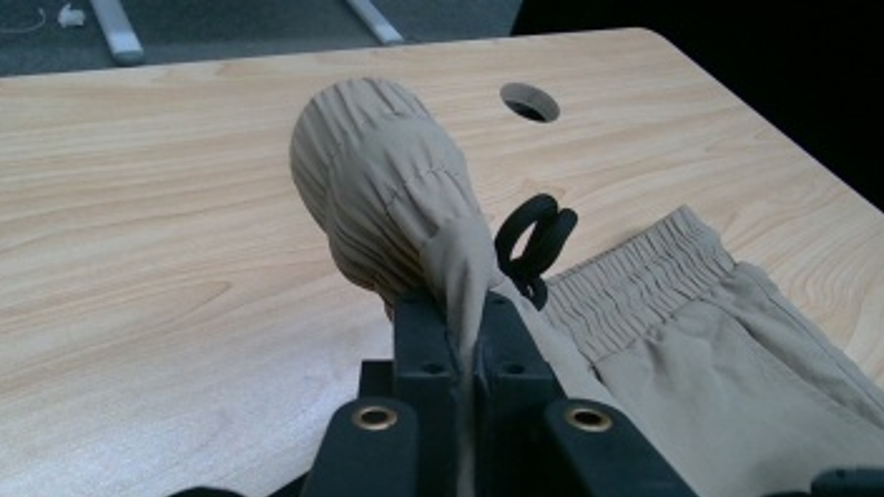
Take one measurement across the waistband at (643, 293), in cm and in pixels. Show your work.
True span: about 5.2 cm
Edge pixels: (615, 249), (662, 323)
Span in the image = sqrt((662 - 615)^2 + (323 - 249)^2) = 88 px
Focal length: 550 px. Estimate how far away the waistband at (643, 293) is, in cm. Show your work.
Depth = focal length * true span / span in the image = 550 * 5.2 / 88 = 32.5 cm
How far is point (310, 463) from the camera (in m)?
0.220
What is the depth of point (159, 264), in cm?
25.6
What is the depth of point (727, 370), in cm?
30.1
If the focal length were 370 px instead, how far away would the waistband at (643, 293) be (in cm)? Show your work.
Depth = focal length * true span / span in the image = 370 * 5.2 / 88 = 21.9 cm
